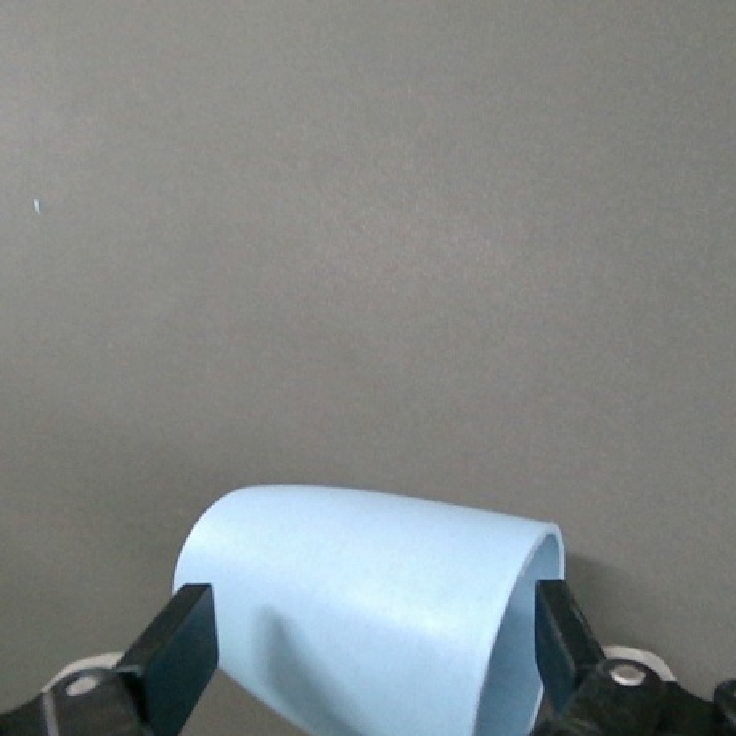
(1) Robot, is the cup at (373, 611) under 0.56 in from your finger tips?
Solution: no
